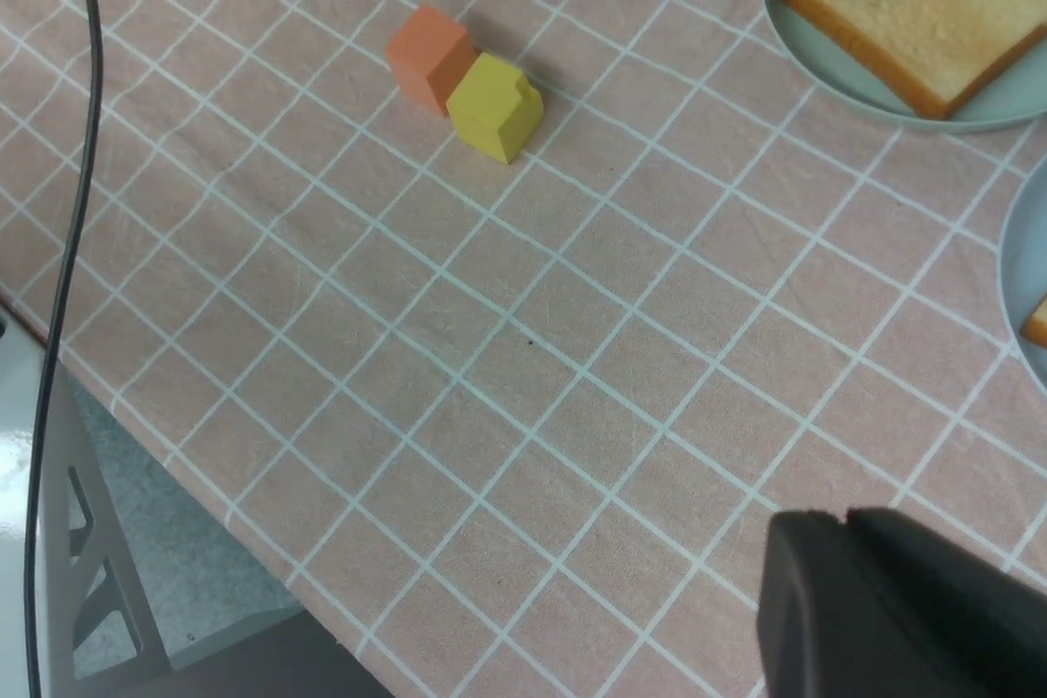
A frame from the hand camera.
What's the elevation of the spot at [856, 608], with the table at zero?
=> 32.2 cm
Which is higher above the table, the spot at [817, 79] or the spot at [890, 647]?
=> The spot at [890, 647]
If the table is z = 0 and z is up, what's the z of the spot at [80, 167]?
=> 1.6 cm
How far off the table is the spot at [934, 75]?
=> 2.0 cm
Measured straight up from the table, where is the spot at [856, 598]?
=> 32.1 cm
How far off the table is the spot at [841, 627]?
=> 32.4 cm
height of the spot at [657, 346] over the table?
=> 0.0 cm
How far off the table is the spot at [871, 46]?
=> 1.7 cm
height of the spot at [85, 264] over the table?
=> 0.0 cm
